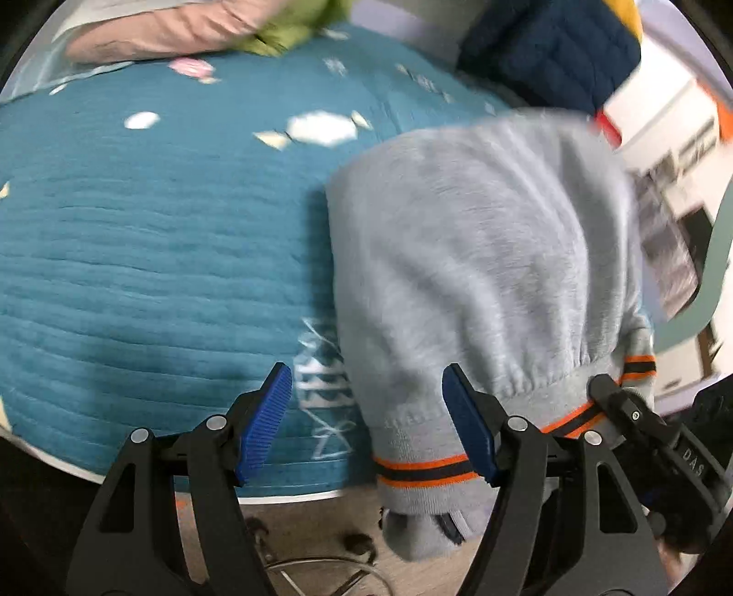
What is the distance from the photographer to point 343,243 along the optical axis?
18.6cm

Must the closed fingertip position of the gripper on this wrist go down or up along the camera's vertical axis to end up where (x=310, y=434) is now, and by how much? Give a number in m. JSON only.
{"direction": "down", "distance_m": 0.052}

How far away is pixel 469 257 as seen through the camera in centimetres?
15.3

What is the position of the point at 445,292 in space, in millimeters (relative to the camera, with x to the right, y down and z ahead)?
(44, -3, 152)

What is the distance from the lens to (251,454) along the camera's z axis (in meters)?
0.068

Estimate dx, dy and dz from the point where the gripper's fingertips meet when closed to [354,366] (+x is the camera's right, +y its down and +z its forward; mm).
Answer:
(-7, 7, 40)

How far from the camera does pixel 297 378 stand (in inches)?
6.80

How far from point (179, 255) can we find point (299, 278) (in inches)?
3.66

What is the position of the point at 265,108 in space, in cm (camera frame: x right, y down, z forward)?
(-12.4, -23.1, 27.2)

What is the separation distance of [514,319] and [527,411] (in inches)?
2.14

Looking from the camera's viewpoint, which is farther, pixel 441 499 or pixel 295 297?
pixel 295 297

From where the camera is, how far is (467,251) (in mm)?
154

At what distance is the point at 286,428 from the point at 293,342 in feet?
0.187

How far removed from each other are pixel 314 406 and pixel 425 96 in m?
0.601

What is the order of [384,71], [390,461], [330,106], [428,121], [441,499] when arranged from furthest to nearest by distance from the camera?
[384,71] > [428,121] > [330,106] > [390,461] > [441,499]

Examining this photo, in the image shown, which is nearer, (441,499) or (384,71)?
(441,499)

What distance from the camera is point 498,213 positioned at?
0.153 meters

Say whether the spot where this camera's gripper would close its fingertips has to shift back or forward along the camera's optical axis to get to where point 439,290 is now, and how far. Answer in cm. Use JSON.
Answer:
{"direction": "forward", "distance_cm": 2.3}

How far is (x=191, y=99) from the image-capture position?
23.7 centimetres

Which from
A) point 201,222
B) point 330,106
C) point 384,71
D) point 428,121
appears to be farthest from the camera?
point 384,71

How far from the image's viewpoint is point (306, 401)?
0.169 m

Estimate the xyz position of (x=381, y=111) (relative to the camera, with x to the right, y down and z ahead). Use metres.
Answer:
(0.023, -0.284, 0.364)

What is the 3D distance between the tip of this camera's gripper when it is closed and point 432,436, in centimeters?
5.4

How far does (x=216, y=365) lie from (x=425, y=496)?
0.479 ft

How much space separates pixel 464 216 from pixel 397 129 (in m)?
0.276

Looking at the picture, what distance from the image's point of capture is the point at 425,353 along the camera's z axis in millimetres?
150

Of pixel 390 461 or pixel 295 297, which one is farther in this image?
pixel 295 297
